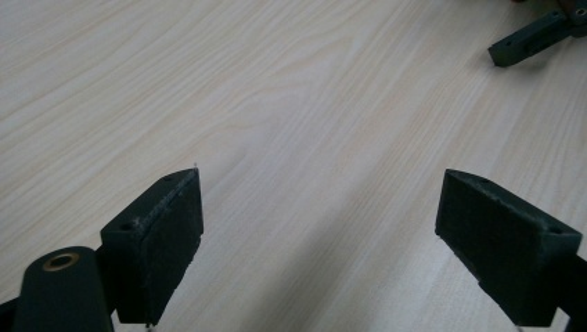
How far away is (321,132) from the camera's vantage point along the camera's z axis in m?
0.192

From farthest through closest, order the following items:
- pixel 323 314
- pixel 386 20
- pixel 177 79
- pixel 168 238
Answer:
pixel 386 20 → pixel 177 79 → pixel 323 314 → pixel 168 238

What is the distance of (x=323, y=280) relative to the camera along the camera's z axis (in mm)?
151

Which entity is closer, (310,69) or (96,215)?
(96,215)

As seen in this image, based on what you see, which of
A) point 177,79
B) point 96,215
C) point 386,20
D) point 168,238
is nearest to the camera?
point 168,238

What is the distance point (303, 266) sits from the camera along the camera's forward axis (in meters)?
0.154

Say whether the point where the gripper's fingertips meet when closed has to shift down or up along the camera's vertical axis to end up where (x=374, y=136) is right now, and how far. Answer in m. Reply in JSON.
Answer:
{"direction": "up", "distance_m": 0.027}

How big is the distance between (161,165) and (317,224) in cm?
9.9

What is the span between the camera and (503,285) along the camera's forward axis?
0.071 m

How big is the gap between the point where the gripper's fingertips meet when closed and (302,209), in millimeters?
57

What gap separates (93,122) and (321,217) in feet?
0.520

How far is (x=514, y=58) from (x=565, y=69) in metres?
0.050

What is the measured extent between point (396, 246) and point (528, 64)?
0.593 feet

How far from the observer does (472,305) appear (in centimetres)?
14.7

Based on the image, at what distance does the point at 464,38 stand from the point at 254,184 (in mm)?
203

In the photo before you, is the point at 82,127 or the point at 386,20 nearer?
the point at 82,127

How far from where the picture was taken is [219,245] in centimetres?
15.9

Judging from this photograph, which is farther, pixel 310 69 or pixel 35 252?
pixel 310 69

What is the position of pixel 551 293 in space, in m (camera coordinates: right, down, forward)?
(0.055, 0.027, 0.064)

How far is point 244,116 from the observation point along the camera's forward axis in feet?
0.647

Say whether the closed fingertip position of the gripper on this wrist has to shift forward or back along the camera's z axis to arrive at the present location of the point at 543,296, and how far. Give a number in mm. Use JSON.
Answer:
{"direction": "back", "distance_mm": 49}

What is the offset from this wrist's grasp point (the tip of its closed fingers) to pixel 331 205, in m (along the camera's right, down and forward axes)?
(0.012, 0.015, 0.056)

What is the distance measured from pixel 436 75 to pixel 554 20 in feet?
0.230

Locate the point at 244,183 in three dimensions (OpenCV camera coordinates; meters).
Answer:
(-0.029, 0.010, 0.175)

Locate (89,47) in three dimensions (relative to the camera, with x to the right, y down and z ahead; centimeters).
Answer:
(-15.5, -9.0, 22.5)

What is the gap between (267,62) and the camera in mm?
220

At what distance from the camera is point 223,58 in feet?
0.728
